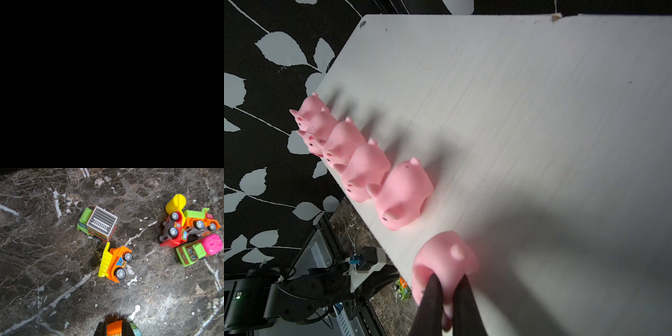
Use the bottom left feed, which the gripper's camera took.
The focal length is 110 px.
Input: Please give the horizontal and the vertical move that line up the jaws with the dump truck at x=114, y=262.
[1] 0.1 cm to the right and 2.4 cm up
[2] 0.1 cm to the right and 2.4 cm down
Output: [1] 0.1 cm to the right and 2.4 cm up
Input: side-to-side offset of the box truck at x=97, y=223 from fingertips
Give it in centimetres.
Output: 2.0 cm to the left.
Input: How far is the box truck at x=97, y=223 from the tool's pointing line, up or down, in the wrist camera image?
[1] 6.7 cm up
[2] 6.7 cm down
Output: [1] 6.7 cm up
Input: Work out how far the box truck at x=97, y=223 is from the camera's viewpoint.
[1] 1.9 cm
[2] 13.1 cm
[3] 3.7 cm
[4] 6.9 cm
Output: [2] 13.1 cm
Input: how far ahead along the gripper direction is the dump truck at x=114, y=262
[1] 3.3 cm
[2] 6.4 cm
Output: [2] 6.4 cm
